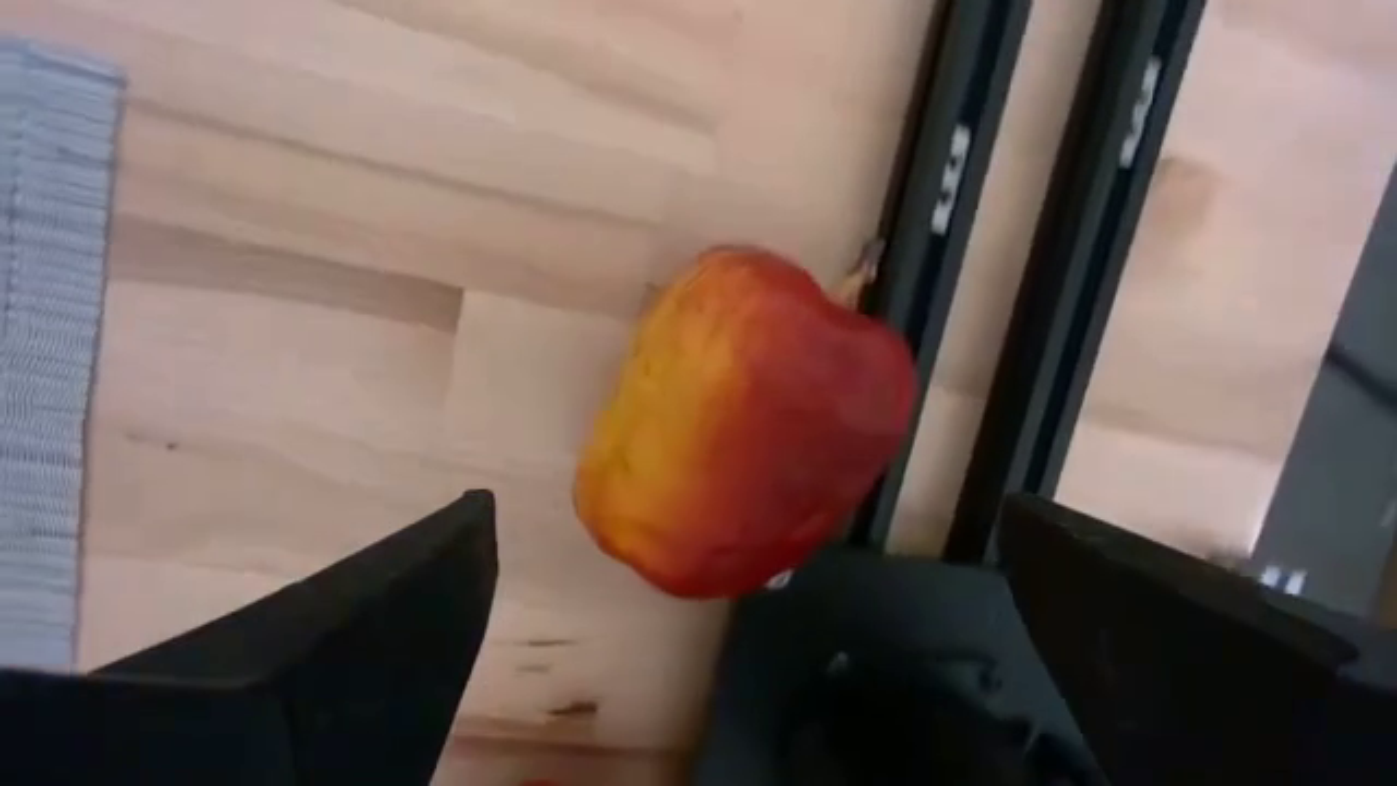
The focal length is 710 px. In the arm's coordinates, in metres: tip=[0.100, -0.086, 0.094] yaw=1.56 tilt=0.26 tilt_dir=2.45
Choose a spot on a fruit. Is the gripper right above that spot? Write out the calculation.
Fruit: pixel (749, 433)
Going straight down, the gripper lands at: (713, 453)
Offset right in the image ≈ 0.007 m
Offset up in the image ≈ 0.005 m
Image right, in the arm's axes = (cos(yaw), sin(yaw)) = (cos(1.56), sin(1.56)) = (0.011, 1.000)
Image up, in the arm's axes = (-sin(yaw), cos(yaw)) = (-1.000, 0.011)
Move = offset right × image right + offset up × image up = 0.007 × (0.011, 1.000) + 0.005 × (-1.000, 0.011) = (-0.005, 0.007) m
Target = tip + move = (0.100, -0.086) + (-0.005, 0.007) = (0.095, -0.079) m
Distance to move = √((-0.005)² + 0.007²) = 0.009 m
Lined up (within 0.02 m)? 0.009 < 0.02, so yes
